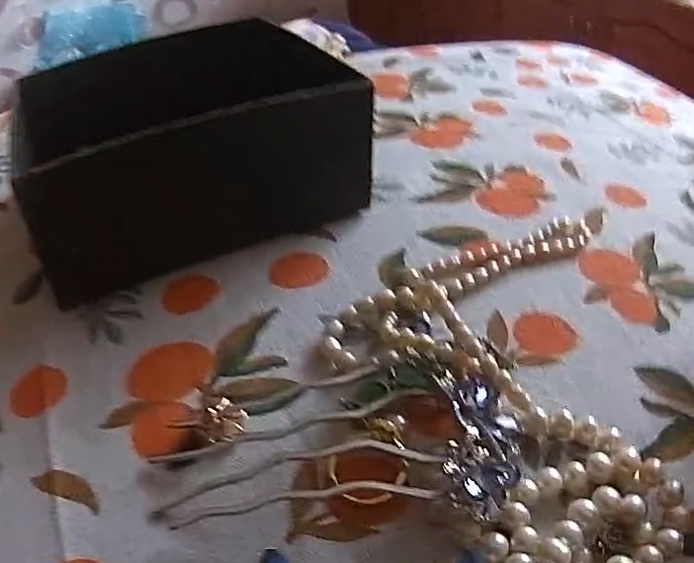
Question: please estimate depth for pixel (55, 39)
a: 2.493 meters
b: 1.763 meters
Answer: b: 1.763 meters

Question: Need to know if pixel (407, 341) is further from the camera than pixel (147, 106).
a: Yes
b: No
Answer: b: No

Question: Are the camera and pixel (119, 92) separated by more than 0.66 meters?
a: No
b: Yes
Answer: a: No

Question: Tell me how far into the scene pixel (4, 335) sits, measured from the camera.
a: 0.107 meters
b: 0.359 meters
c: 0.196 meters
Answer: c: 0.196 meters

